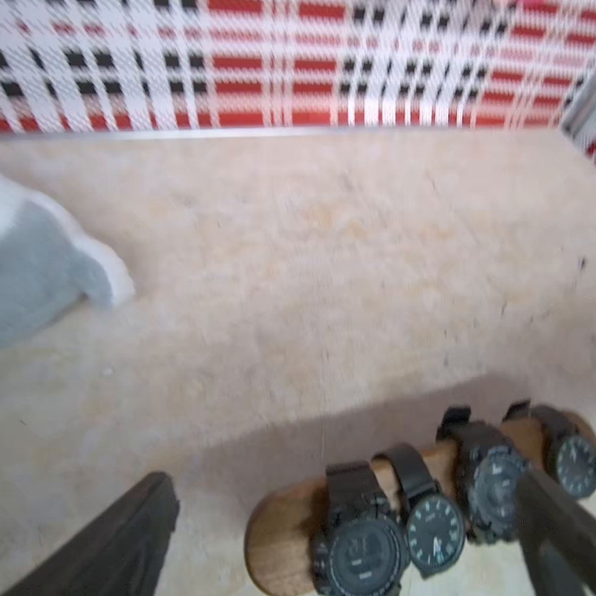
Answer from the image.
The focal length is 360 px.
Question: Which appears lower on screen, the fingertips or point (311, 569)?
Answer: point (311, 569)

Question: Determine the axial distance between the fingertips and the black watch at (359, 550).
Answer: approximately 4.6 cm

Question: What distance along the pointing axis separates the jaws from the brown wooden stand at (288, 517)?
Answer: approximately 6.1 cm

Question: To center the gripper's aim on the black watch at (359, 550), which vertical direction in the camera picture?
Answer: down

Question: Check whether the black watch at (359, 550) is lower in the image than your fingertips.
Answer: yes

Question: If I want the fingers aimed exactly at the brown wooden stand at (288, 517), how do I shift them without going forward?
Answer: left: 2.9 cm and down: 10.9 cm

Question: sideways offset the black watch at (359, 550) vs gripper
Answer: right: 0.9 cm

